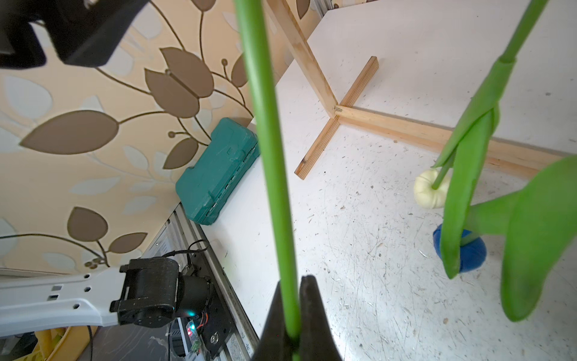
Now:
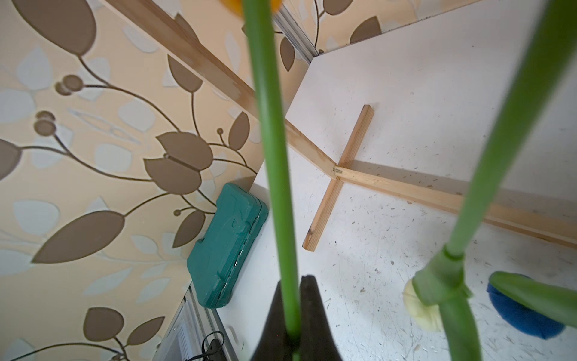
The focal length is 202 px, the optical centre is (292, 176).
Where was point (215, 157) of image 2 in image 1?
[215, 88]
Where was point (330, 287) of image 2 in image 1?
[314, 206]
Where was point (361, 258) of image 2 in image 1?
[346, 184]
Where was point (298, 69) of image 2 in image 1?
[310, 18]
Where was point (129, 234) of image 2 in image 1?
[122, 143]
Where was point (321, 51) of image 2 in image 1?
[336, 6]
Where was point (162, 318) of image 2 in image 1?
[145, 234]
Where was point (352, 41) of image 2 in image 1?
[368, 1]
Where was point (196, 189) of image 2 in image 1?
[194, 115]
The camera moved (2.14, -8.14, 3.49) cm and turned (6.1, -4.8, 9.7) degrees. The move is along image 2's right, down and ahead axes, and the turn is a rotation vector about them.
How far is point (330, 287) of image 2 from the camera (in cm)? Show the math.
Same point in image 1: (314, 206)
Lens distortion: small, but non-square pixels can throw off triangulation
Depth by eye ≈ 31.0 cm
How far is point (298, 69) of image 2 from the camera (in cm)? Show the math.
Same point in image 1: (310, 18)
Lens distortion: small, but non-square pixels can throw off triangulation
Depth by eye ≈ 66.2 cm
